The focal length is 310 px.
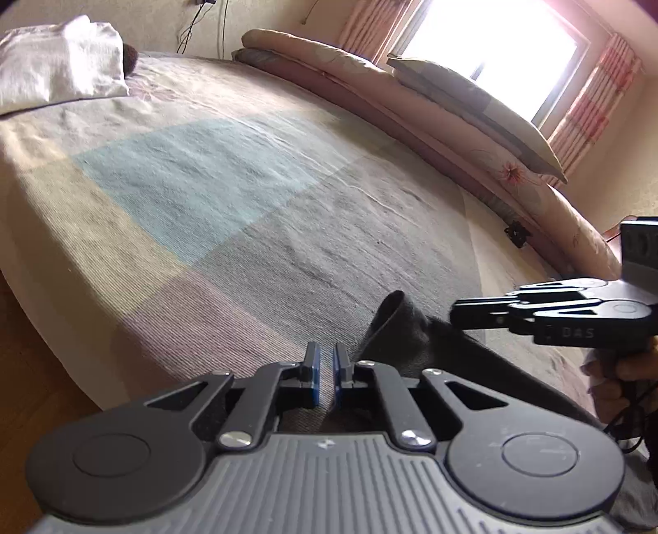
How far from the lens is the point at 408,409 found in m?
0.07

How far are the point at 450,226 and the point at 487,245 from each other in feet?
0.38

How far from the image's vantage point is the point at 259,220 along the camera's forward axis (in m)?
0.24

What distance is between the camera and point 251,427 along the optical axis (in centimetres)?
6.3

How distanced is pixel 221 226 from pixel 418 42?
9.243 feet

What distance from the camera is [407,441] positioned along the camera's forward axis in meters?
0.06

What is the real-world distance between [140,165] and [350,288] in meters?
0.21

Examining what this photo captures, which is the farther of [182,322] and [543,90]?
[543,90]

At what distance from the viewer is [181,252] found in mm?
181

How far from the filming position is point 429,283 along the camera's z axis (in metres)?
0.30

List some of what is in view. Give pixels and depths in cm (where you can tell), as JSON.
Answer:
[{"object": "window", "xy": [494, 45]}, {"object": "striped bed cover", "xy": [288, 230], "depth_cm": 25.0}, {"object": "dark grey garment", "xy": [407, 333], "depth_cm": 19.9}, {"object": "rolled pink quilt", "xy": [370, 82], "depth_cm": 81.3}, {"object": "pillow", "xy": [473, 103], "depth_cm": 77.9}]

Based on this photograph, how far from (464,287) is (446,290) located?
0.146 feet

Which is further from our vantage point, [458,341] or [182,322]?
[458,341]

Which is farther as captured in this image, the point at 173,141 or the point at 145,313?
the point at 173,141

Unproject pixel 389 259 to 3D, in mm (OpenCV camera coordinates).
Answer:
(61, -18, 292)

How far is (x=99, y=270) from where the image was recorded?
0.462 feet

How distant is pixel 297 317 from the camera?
19.1 centimetres

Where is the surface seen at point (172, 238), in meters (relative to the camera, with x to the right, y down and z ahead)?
(-0.102, -0.026, 0.185)
